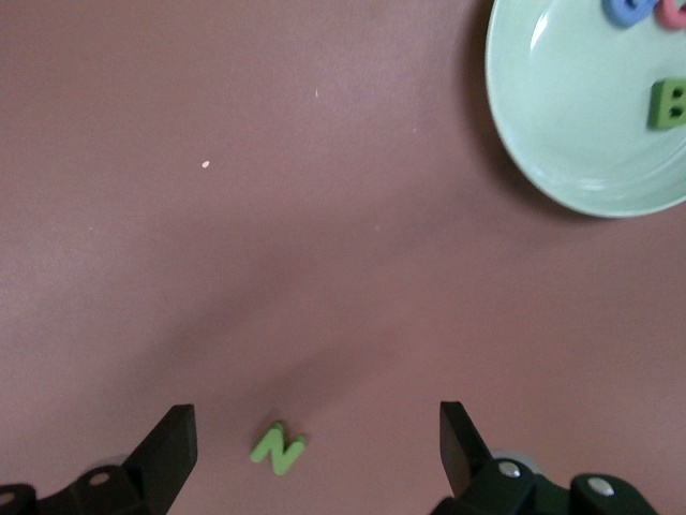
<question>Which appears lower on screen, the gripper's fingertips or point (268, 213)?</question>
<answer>the gripper's fingertips</answer>
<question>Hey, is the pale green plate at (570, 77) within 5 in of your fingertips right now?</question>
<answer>no</answer>
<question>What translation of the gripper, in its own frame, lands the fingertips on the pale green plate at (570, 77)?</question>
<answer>right by 6.2 in / up by 6.5 in / forward by 4.7 in</answer>
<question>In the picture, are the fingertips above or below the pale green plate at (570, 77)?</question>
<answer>below</answer>
